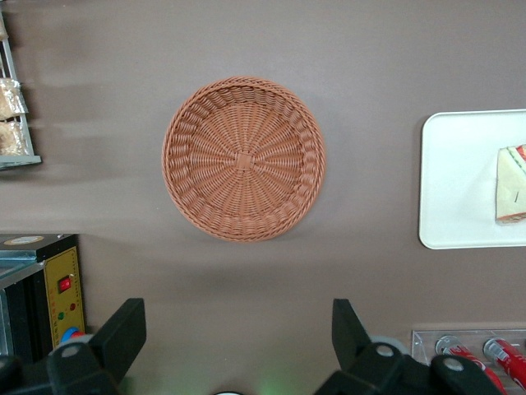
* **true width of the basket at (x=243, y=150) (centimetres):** 29.1
